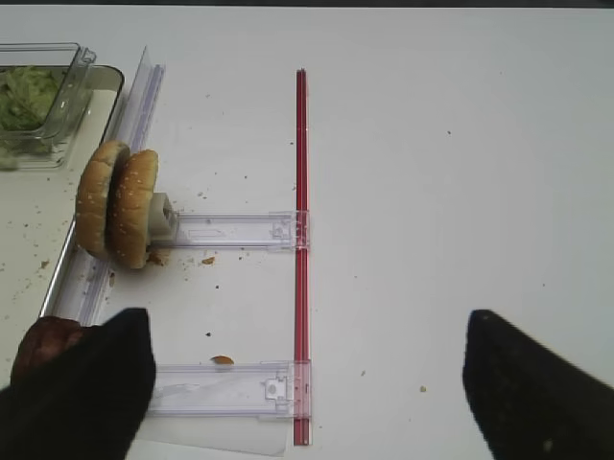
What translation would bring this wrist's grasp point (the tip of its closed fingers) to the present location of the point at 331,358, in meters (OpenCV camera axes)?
(0.016, 0.072, 0.223)

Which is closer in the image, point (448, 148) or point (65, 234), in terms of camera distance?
point (65, 234)

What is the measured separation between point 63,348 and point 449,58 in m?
0.499

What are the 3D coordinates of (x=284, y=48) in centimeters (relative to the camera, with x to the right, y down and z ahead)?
(-3.1, -20.3, 57.1)

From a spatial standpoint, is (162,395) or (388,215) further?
(388,215)

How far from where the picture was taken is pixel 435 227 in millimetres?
415

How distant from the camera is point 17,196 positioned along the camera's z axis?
0.426 metres

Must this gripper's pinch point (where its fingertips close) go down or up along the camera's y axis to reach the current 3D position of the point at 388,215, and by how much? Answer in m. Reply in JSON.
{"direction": "up", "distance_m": 0.033}

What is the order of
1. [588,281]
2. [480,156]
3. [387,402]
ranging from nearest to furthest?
[387,402], [588,281], [480,156]

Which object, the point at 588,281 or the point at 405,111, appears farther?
the point at 405,111

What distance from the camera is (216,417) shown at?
0.317 meters

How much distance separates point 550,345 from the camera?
0.352m

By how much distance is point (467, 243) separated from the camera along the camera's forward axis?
0.405 m

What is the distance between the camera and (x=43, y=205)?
42.1 centimetres

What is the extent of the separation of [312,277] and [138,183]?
0.498ft

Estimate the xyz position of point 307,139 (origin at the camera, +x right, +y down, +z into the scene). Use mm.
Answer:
(-2, -78, 478)

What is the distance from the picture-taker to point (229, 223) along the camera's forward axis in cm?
41.2

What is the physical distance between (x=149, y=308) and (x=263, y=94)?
26.8 cm

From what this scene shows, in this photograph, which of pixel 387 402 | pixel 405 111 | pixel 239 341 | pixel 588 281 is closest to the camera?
pixel 387 402

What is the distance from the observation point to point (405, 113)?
19.85 inches

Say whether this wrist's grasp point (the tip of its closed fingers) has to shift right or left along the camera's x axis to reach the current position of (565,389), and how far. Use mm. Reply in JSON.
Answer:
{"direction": "right", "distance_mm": 44}

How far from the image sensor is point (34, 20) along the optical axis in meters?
0.595

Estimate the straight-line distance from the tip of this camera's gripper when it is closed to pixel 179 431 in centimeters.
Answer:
23.7

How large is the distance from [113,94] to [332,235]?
297 millimetres

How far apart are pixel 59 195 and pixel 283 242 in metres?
0.210

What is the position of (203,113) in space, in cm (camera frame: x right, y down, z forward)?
(-11.3, -10.9, 49.9)

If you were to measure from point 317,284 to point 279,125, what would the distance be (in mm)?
191
